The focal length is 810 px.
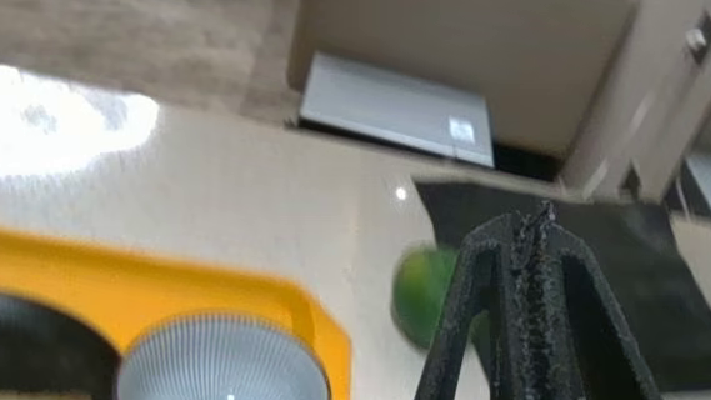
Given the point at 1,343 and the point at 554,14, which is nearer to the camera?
the point at 1,343

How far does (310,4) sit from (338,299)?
1.628m

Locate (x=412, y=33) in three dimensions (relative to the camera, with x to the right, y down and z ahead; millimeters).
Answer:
(159, -434, 2184)

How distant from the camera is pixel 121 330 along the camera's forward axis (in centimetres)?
54.8

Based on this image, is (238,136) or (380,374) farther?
(238,136)

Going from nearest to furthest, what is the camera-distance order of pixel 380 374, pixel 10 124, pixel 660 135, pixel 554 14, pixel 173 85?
1. pixel 380 374
2. pixel 10 124
3. pixel 660 135
4. pixel 554 14
5. pixel 173 85

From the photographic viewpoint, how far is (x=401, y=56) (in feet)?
7.298

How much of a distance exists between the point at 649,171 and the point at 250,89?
125.3 cm

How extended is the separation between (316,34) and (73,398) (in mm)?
1801

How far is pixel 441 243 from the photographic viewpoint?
709 millimetres

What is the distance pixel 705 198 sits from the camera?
2057mm

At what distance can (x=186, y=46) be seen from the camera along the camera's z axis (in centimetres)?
270.1

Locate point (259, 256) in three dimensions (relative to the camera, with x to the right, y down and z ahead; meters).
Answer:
(-0.072, 0.045, 0.637)

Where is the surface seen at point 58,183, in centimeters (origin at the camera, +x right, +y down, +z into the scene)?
(-22.7, -1.1, 65.9)

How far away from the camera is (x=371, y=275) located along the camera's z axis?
65.1 centimetres

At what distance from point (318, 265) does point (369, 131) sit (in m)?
1.337

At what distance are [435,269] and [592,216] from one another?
0.944 ft

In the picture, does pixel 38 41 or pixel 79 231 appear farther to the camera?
pixel 38 41

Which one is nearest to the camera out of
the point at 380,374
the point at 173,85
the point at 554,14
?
the point at 380,374

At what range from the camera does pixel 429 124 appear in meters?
2.092

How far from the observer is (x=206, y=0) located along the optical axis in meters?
3.004

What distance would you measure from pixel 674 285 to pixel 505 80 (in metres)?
1.587

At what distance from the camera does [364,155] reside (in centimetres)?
79.5
